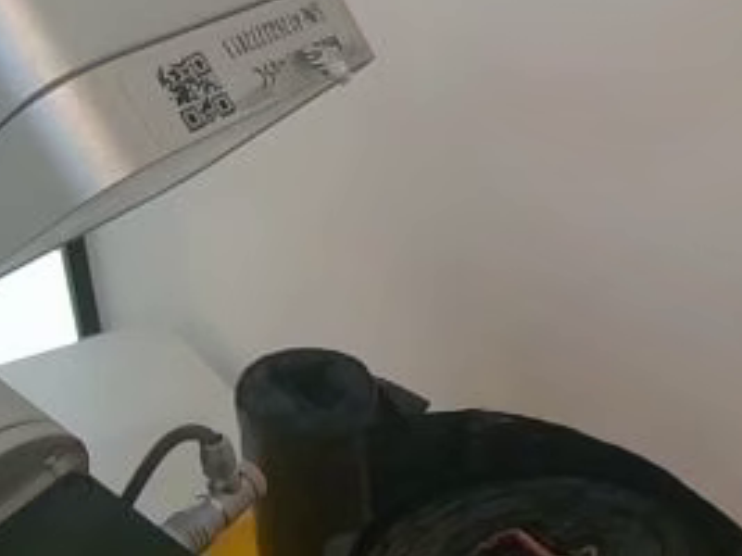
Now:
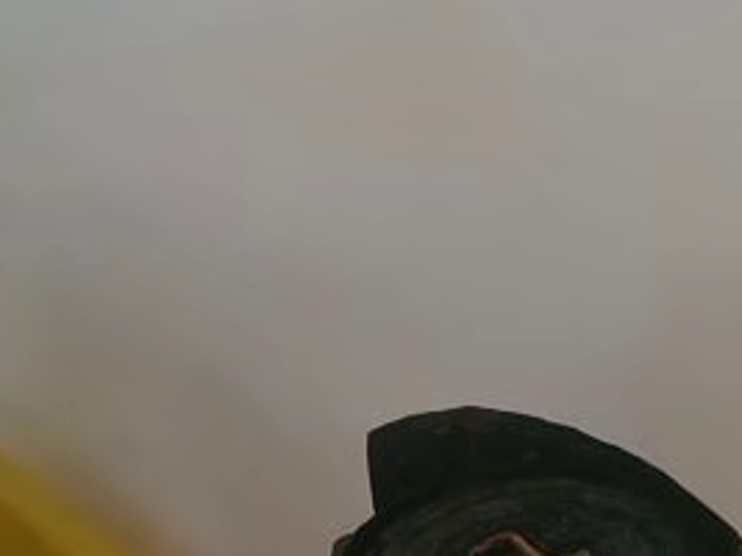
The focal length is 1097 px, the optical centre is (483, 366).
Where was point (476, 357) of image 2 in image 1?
out of view
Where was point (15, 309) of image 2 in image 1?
[470, 374]
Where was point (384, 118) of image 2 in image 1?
out of view
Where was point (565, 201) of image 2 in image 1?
out of view
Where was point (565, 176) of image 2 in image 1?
out of view
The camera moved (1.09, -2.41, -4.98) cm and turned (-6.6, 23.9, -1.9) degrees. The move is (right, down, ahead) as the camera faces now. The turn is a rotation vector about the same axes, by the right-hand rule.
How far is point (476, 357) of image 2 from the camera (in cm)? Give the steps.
Same point in image 1: out of view, so can't triangulate
Depth ≈ 30.4 cm
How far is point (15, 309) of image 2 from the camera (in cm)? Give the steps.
Same point in image 1: (470, 374)
Lens distortion: small
With the camera's turn undone = (470, 374) rotated by (6.6, -23.9, 1.9) degrees = (-19, 231)
Parallax in y = 231 - 309 = -78 px
Pixels from centre = 231 - 366 = -135 px
Depth = (focal length × move down - pixels from centre × move ahead) / parallax = (1097 × (-2.41) - (-135) × (-4.98)) / (-78) = (-2643.77 - 672.3) / (-78) = -3316.07 / (-78) = 42.5 cm
